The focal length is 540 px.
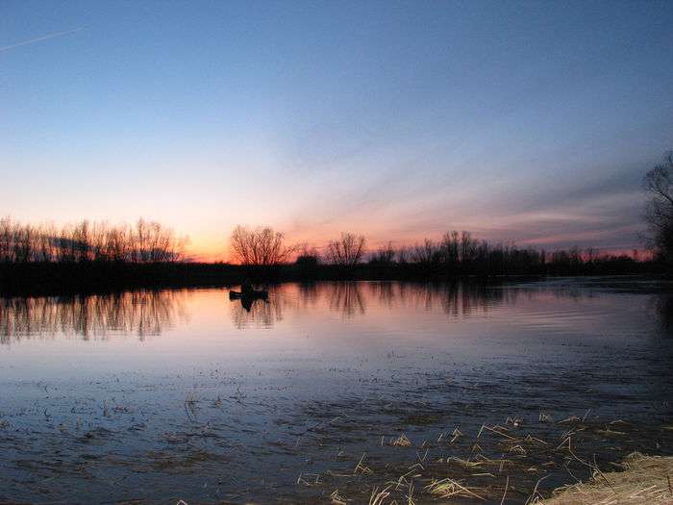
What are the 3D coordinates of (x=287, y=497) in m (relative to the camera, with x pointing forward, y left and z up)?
(6.15, 0.55, -2.80)

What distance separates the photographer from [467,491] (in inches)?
241

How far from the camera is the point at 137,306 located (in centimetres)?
4069

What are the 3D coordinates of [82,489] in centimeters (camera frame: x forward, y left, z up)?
(648, 306, -285)

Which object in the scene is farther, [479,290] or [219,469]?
[479,290]

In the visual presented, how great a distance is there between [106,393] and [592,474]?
9.80 meters

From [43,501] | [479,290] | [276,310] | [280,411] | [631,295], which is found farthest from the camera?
[479,290]

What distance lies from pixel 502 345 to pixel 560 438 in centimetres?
1076

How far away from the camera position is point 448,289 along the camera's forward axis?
67.2 m

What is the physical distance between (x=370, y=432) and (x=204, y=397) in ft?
13.9

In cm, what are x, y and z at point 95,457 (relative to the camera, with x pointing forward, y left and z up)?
(761, 340, -289)

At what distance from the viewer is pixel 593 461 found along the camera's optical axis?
7.10 m

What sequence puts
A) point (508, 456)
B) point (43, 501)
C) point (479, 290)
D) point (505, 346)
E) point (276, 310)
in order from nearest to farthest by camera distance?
point (43, 501), point (508, 456), point (505, 346), point (276, 310), point (479, 290)

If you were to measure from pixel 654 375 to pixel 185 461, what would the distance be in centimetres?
1132

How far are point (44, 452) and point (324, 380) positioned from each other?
264 inches

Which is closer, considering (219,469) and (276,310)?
(219,469)

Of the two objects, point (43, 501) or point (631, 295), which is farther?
point (631, 295)

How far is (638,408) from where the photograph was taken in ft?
32.9

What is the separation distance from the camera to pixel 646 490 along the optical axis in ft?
16.9

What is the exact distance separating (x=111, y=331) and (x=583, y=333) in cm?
2029

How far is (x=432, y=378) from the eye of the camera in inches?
521

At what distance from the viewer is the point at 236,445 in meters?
8.12

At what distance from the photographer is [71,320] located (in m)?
28.6
